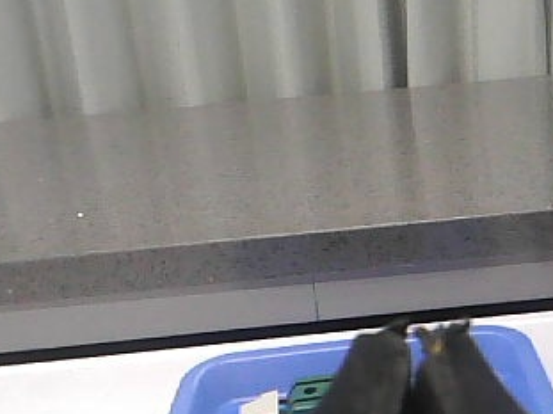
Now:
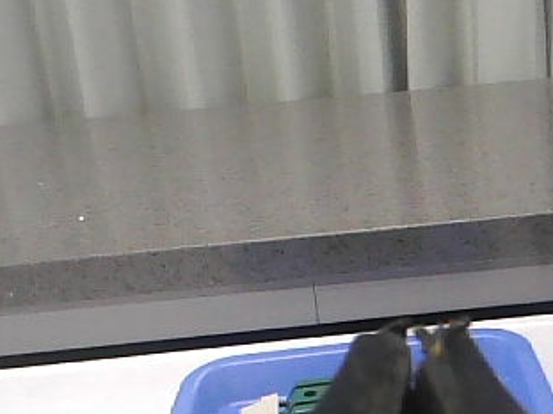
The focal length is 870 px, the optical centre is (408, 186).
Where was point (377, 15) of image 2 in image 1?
[377, 12]
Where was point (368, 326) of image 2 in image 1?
[369, 322]
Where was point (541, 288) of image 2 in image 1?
[541, 285]
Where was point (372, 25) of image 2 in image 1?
[372, 22]
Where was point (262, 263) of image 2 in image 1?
[261, 260]
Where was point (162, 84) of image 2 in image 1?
[161, 81]
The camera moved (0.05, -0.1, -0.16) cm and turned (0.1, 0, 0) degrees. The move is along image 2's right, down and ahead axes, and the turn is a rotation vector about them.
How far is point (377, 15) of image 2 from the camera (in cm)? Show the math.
Same point in image 1: (377, 12)
Lens distortion: small
Corrected for the turn = (377, 12) rotated by (-0.1, 0, 0) degrees = (377, 14)
Shift in y = 14 - 15 = -1 px, too small to triangulate
Depth ≈ 122.1 cm
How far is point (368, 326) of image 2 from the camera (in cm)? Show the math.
Same point in image 1: (369, 322)
Lens distortion: small
Corrected for the turn = (369, 322) rotated by (-0.1, 0, 0) degrees = (369, 324)
Shift in y = 324 - 326 = -2 px, too small to triangulate
Depth ≈ 77.5 cm
